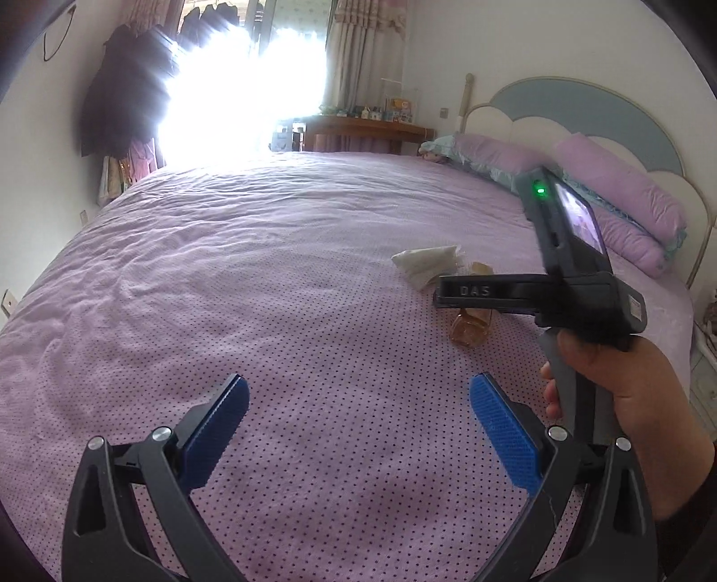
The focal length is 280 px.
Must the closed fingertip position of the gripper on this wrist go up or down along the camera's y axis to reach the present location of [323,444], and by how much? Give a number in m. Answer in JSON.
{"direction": "down", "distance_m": 0.045}

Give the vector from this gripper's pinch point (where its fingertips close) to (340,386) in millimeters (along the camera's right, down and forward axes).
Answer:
(-13, 21, 39)

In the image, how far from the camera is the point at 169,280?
23.7 cm

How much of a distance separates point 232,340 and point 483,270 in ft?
0.829

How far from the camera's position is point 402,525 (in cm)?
10.0

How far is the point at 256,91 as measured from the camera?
175.3 cm

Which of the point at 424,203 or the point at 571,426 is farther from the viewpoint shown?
the point at 424,203

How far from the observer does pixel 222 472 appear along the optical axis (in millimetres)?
110

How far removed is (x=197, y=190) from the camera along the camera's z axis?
21.16 inches

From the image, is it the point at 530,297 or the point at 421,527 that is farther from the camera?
the point at 530,297

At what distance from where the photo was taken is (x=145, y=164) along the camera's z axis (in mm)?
1332

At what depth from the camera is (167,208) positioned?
427mm

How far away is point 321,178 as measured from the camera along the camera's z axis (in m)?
0.675

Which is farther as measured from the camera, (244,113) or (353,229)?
(244,113)

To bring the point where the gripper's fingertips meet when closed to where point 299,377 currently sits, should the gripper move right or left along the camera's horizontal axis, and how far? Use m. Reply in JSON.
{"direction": "left", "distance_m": 0.039}

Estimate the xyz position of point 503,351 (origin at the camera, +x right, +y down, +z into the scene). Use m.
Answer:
(0.124, 0.045, 0.213)

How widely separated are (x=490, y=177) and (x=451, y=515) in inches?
52.83

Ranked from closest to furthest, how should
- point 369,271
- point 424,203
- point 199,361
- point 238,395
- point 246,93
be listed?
point 238,395
point 199,361
point 369,271
point 424,203
point 246,93

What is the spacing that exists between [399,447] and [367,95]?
8.588 feet

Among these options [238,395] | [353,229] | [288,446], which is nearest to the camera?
[238,395]

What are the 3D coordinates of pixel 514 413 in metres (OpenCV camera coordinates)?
(0.052, 0.038, 0.076)

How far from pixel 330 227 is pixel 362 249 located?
3.00 inches

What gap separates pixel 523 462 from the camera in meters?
0.061

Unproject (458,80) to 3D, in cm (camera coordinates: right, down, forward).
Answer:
(73.5, -164.4, 148.7)

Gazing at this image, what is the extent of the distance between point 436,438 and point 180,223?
454 millimetres

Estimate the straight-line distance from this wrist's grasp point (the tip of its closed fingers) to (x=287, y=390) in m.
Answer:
0.059

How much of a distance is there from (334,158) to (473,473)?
1207mm
